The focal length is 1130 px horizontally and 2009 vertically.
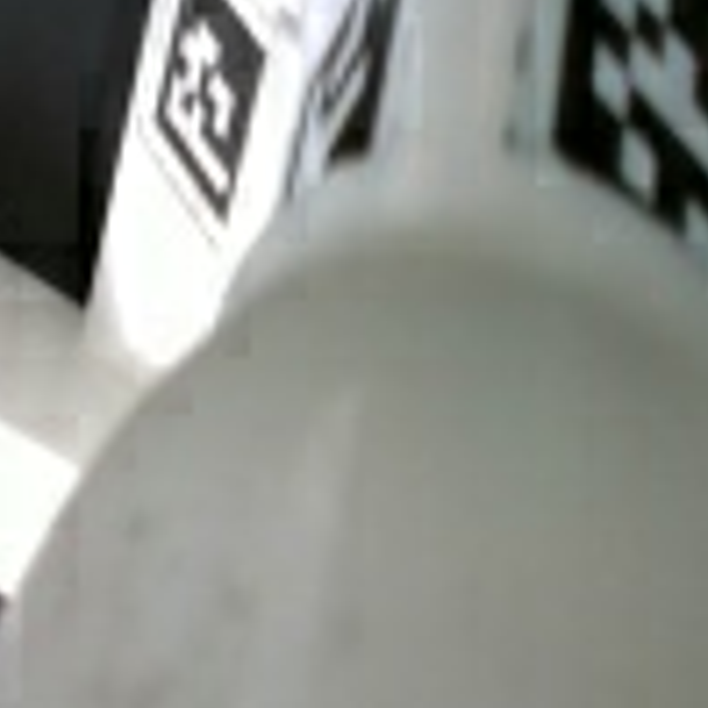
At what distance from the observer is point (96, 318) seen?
0.216 metres

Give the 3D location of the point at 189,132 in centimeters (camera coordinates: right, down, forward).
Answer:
(-2.9, -2.2, 19.5)

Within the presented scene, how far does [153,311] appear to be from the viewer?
21.1cm

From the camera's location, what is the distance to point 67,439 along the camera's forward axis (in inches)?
7.96

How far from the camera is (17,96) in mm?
211

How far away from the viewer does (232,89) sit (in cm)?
18.8

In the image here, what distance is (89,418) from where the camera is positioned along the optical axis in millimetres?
207

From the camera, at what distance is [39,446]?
7.81 inches

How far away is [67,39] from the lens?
208mm
